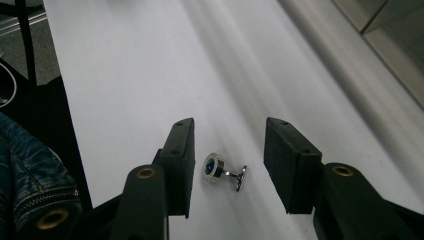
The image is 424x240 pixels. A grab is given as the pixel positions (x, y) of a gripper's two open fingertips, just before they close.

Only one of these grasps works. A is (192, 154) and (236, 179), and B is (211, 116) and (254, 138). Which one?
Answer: A

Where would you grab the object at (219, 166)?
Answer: [[189, 155], [239, 178]]

